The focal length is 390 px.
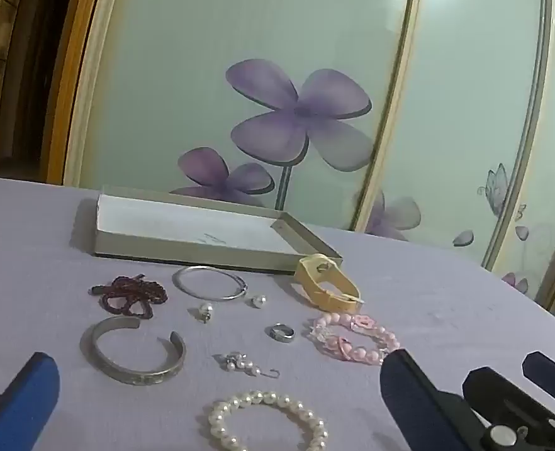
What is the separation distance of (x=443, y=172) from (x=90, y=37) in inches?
46.43

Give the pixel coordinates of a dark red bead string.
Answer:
(129, 296)

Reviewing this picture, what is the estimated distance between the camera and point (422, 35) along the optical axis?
1.064 m

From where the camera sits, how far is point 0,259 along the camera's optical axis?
29.2 cm

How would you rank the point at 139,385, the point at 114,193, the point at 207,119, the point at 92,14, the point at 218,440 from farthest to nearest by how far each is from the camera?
the point at 207,119 → the point at 92,14 → the point at 114,193 → the point at 139,385 → the point at 218,440

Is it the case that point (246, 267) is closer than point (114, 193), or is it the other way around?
point (246, 267)

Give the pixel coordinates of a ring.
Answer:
[280, 333]

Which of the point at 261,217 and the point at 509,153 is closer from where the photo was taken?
the point at 261,217

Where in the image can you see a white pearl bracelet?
(268, 433)

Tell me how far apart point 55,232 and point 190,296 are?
18.5 centimetres

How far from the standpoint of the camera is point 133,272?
355mm

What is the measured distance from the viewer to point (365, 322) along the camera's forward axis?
0.373m

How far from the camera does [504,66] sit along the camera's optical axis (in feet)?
4.064

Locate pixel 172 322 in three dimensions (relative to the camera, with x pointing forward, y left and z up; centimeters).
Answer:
(29.5, 8.4, -7.8)

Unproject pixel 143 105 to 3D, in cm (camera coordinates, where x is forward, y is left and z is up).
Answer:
(86.2, 31.4, 29.5)

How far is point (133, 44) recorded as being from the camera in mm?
802

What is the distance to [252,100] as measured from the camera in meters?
0.952

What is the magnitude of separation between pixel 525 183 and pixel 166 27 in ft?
4.997

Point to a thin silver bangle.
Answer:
(211,283)

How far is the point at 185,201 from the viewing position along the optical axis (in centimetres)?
57.5

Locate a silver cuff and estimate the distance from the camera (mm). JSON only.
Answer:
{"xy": [133, 351], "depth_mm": 243}

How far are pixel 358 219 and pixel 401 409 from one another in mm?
1103
